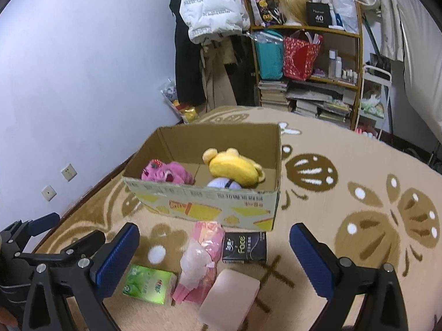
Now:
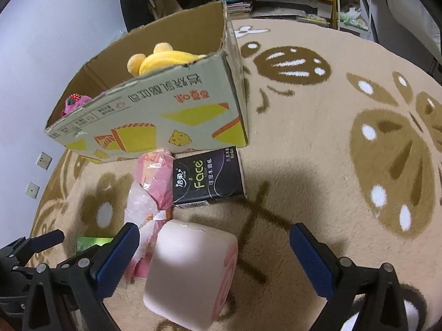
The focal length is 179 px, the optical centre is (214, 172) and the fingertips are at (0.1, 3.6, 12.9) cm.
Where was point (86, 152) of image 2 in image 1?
[150, 203]
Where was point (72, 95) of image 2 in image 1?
[156, 160]
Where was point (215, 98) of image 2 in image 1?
[265, 208]
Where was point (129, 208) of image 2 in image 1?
[189, 256]
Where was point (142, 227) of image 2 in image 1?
[198, 269]
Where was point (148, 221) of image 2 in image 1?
[203, 267]
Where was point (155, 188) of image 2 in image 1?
[211, 247]
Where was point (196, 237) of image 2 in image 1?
[241, 279]
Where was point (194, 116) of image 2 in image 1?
[248, 212]
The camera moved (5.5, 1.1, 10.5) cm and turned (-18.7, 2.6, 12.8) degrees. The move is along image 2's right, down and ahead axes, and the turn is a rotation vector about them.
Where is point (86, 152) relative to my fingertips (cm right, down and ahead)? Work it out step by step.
Same point in image 1: (150, 203)
Lens distortion: too large to triangulate
Depth: about 20.2 cm
Right of the camera: about -17.9 cm
Down from the camera: about -2.9 cm
From the fingertips = (right, down, depth) - fingertips = (-17.9, -2.9, 20.2) - (0.1, 3.6, 12.9) = (-18.0, -6.5, 7.3) cm
Between the fingers? no
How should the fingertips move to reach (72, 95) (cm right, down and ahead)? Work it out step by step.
Same point in image 1: (156, 160)
Lens distortion: too large to triangulate
Depth: about 15.0 cm
Right of the camera: about -17.1 cm
Down from the camera: about -9.3 cm
From the fingertips = (right, down, depth) - fingertips = (-17.1, -9.3, 15.0) - (0.1, 3.6, 12.9) = (-17.2, -12.9, 2.1) cm
Between the fingers? no
